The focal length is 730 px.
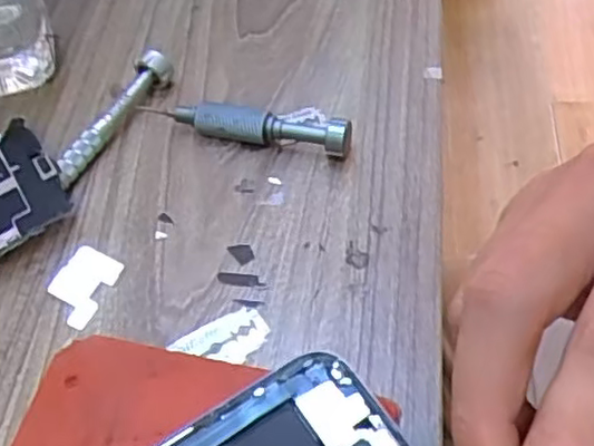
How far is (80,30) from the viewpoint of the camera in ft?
1.376

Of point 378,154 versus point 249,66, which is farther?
point 249,66

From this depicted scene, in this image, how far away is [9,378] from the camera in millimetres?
287

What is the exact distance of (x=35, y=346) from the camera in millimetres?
295

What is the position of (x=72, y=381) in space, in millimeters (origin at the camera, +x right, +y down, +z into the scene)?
(-73, 52, 239)

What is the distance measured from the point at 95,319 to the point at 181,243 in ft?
0.160

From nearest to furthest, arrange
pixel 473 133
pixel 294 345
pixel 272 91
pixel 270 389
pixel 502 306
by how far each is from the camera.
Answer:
pixel 502 306 < pixel 270 389 < pixel 294 345 < pixel 272 91 < pixel 473 133

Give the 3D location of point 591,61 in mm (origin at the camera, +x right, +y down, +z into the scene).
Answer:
(576, -315, 1437)

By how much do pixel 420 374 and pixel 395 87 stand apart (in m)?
0.150

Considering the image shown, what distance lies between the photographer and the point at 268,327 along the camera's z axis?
11.42 inches

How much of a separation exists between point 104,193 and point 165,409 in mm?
140

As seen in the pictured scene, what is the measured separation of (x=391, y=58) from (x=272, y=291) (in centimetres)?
14.5

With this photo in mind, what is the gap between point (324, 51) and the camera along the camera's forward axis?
0.390 meters

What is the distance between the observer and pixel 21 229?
316mm

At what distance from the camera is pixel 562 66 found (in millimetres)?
1442

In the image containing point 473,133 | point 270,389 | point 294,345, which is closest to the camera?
point 270,389

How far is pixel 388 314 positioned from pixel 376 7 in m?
0.193

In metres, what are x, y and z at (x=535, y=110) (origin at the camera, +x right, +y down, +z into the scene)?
(0.450, -0.211, 1.385)

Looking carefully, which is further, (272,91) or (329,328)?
(272,91)

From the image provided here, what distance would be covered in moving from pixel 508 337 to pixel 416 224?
13.1cm

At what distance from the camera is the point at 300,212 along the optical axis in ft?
1.058

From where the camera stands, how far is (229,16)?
0.415 m

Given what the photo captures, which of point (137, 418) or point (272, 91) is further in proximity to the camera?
point (272, 91)
